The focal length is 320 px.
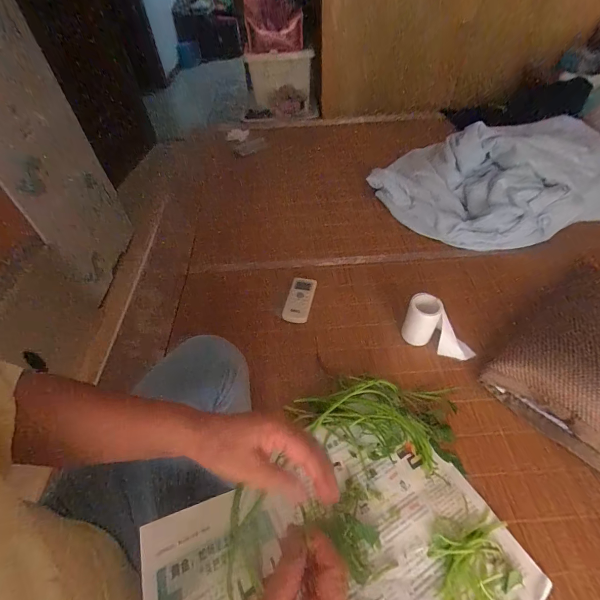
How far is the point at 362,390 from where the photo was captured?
0.552m

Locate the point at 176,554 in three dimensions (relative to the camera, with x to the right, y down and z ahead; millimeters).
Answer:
(-128, 262, 335)

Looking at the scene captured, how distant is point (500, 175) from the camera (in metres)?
1.000

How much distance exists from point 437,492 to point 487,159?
1100 mm

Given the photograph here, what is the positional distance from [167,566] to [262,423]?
181mm

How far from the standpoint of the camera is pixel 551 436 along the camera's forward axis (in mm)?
546

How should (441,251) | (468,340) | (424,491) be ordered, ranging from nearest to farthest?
(424,491) → (468,340) → (441,251)

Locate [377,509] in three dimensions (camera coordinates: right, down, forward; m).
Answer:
(0.114, 0.309, 0.479)

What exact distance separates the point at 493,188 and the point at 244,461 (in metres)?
1.038

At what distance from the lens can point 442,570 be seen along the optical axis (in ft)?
1.403

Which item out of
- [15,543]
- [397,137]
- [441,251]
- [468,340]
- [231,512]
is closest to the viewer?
[15,543]

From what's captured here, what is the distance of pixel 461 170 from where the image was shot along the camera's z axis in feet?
3.639

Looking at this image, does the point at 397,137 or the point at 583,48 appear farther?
the point at 583,48

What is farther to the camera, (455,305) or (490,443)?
(455,305)

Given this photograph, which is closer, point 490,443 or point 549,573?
point 549,573

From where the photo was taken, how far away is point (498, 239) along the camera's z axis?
2.912ft

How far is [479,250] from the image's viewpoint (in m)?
0.891

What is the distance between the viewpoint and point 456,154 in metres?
1.154

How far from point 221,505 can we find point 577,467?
54.9 centimetres

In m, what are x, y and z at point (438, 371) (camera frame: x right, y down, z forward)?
(0.270, 0.138, 0.630)

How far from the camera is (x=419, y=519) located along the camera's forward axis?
0.469 m

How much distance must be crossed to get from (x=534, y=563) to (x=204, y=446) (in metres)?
0.471

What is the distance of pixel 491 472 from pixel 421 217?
720 mm
